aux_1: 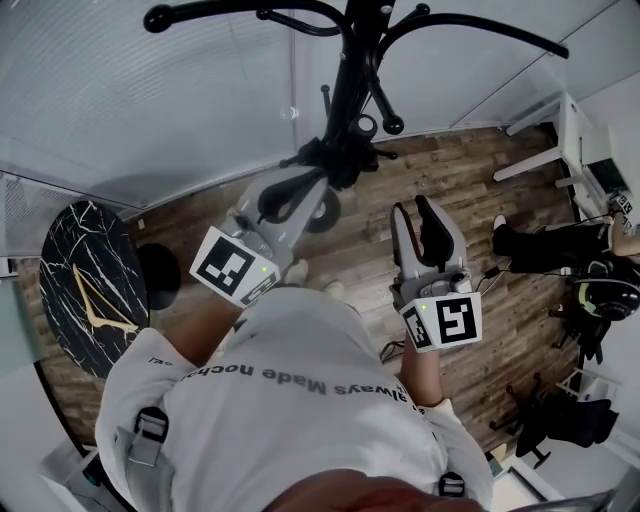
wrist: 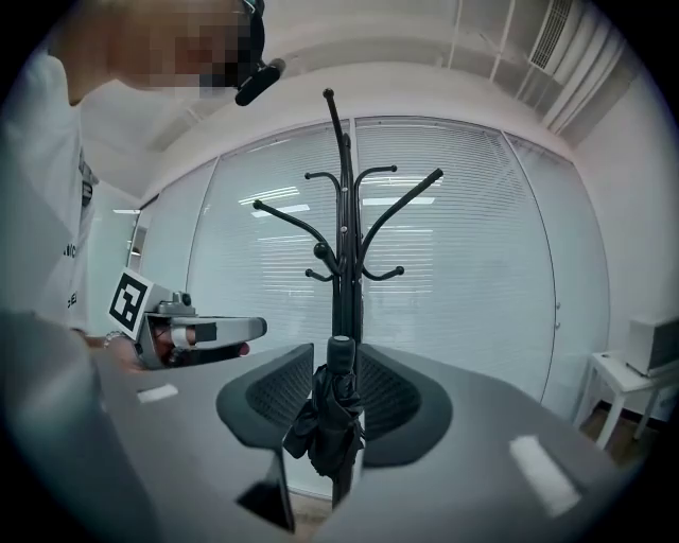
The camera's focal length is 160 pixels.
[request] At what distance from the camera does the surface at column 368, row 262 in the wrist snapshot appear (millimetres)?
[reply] 779 millimetres.
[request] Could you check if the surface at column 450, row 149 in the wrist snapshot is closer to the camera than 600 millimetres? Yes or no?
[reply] No.
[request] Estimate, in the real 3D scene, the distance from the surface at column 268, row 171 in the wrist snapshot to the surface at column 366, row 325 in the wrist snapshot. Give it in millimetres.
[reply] 1239 millimetres.
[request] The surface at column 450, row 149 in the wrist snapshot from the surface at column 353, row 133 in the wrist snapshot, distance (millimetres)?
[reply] 687 millimetres.
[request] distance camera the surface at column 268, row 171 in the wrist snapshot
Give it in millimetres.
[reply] 1043 millimetres.
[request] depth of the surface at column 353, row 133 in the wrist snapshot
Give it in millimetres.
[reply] 955 millimetres.
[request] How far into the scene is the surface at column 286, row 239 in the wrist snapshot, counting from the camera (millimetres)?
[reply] 898 millimetres.
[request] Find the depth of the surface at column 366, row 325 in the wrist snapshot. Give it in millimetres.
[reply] 727 millimetres.
